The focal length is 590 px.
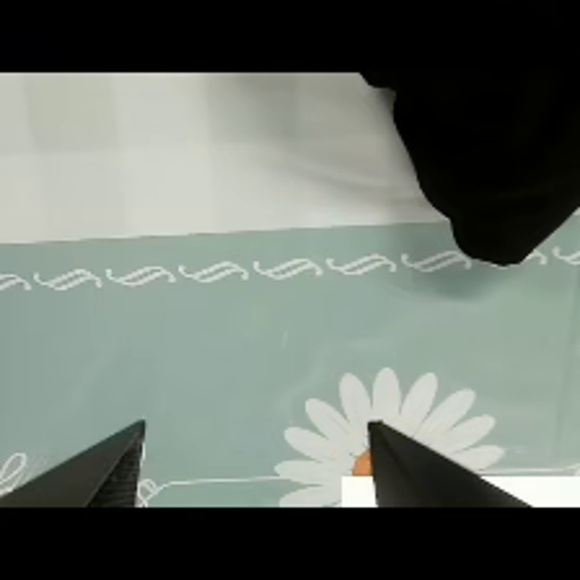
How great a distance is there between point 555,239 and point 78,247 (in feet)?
0.77

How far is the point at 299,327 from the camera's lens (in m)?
0.30

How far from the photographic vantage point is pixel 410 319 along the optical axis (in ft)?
1.00

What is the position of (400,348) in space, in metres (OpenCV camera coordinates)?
(0.077, 0.013, 0.308)

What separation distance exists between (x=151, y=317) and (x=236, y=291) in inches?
1.80

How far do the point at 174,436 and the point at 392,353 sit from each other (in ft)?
0.41

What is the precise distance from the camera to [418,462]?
0.16 metres

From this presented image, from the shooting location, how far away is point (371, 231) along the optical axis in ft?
0.95

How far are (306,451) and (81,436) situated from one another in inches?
4.85

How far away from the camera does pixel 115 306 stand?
0.986 ft

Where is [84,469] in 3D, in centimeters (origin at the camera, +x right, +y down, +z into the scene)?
(-4.3, 3.7, 15.1)

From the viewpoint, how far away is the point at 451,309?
0.992 feet

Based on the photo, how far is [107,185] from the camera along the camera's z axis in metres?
0.28

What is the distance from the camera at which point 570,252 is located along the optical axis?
29.3cm

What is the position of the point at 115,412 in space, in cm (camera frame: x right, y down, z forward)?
(-7.3, 4.8, 31.9)

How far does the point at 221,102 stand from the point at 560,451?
0.26m

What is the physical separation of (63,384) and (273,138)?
0.542 feet

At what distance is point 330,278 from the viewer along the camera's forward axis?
0.973 ft
